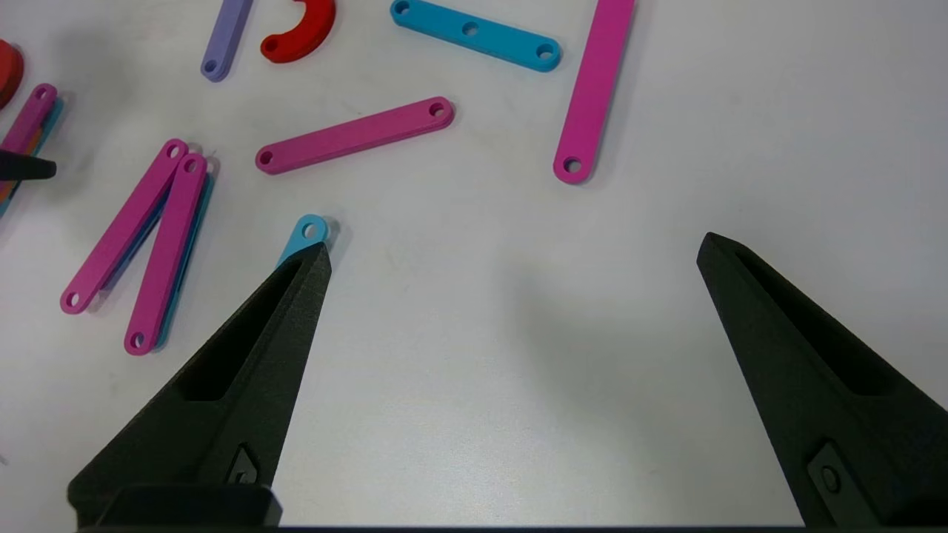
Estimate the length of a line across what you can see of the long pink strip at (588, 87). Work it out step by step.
Real size ≈ 2.0 cm
Endpoints: (575, 84), (611, 94)
Size in pixels = √((611 - 575)² + (94 - 84)²) = 37 px
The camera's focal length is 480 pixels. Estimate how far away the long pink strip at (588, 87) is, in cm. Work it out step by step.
Distance from the camera = focal length · real size / size in pixels = 480 · 2.0 / 37 = 25.9 cm
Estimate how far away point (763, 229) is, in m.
0.233
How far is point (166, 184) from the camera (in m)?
0.309
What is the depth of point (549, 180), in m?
0.263
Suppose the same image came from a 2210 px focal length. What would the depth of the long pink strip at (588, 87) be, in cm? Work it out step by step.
Distance from the camera = focal length · real size / size in pixels = 2210 · 2.0 / 37 = 119.5 cm
